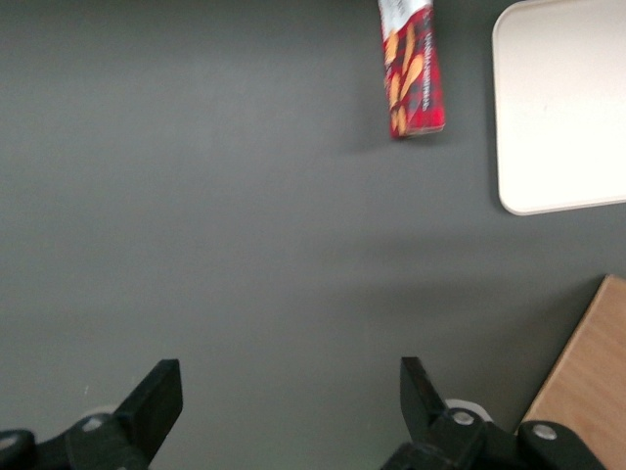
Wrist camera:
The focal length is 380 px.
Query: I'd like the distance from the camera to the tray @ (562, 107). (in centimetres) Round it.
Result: around 50 cm
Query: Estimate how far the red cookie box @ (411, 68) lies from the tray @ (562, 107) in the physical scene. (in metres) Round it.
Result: around 0.23 m
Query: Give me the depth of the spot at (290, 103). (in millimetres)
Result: around 510 mm
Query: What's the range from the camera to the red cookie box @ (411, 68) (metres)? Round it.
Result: around 0.41 m
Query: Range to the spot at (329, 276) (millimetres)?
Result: around 563 mm
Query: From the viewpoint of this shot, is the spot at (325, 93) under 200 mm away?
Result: no
